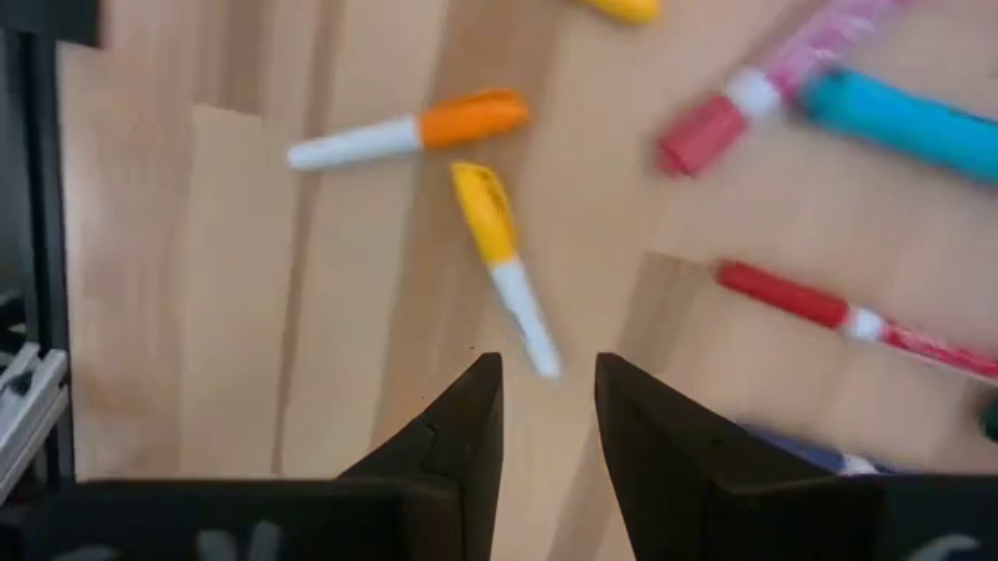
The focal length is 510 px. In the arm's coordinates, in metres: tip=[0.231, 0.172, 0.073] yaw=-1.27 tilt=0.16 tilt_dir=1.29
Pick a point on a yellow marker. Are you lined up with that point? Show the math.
Yellow marker: at (502, 267)
Where the gripper would land: (558, 277)
Offset right in the picture ~ -0.020 m
Offset up in the picture ~ 0.004 m
Picture right, in the arm's axes = (cos(yaw), sin(yaw)) = (cos(-1.27), sin(-1.27)) = (0.296, -0.955)
Picture up, in the arm's axes = (-sin(yaw), cos(yaw)) = (0.955, 0.296)
Move = offset right * picture right + offset up * picture up = -0.020 * (0.296, -0.955) + 0.004 * (0.955, 0.296) = (-0.002, 0.020) m
Goal = tip + move = (0.231, 0.172) + (-0.002, 0.020) = (0.229, 0.192) m
Length of the move = sqrt((-0.002)**2 + 0.020**2) = 0.02010 m
Lined up (within 0.02 m)? 0.02010 >= 0.02, so no
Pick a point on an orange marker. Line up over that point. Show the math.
Orange marker: at (409, 133)
Where the gripper would land: (558, 277)
Offset right in the picture ~ -0.053 m
Offset up in the picture ~ 0.050 m
Picture right, in the arm's axes = (cos(yaw), sin(yaw)) = (cos(-1.27), sin(-1.27)) = (0.296, -0.955)
Picture up, in the arm's axes = (-sin(yaw), cos(yaw)) = (0.955, 0.296)
Move = offset right * picture right + offset up * picture up = -0.053 * (0.296, -0.955) + 0.050 * (0.955, 0.296) = (0.032, 0.065) m
Goal = tip + move = (0.231, 0.172) + (0.032, 0.065) = (0.263, 0.237) m
Length of the move = sqrt(0.032**2 + 0.065**2) = 0.072 m
Lined up already (within 0.02 m)? 0.072 >= 0.02, so no
